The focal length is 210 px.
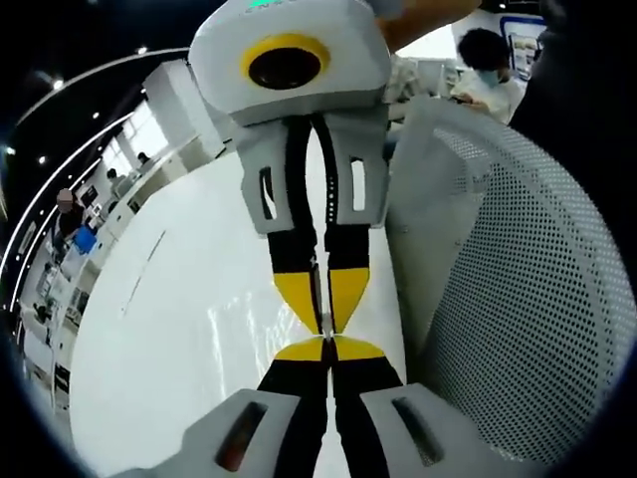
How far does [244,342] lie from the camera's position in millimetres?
215

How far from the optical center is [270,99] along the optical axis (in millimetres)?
70

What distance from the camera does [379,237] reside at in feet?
0.871

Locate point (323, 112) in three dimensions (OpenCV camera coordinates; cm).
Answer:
(0.0, -6.3, 9.1)

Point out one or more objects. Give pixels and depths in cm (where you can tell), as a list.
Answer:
- resealable bag (244, 334): 22.2 cm
- white table (149, 329)

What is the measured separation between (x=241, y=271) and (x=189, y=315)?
4.51 inches

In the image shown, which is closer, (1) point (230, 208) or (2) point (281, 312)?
(2) point (281, 312)

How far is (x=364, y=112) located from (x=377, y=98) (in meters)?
0.013

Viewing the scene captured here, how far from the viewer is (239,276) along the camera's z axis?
0.944 ft

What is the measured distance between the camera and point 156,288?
330 mm

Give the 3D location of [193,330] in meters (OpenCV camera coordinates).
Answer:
(-0.189, 0.131, 0.242)

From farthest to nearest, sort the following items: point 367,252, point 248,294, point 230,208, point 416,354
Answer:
point 230,208 → point 248,294 → point 416,354 → point 367,252

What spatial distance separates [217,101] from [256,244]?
0.278m

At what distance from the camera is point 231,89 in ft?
0.189

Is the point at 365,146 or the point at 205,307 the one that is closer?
the point at 365,146

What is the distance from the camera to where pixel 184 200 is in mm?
591

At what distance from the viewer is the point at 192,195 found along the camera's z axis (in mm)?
592

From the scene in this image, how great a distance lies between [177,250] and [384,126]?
47.9cm
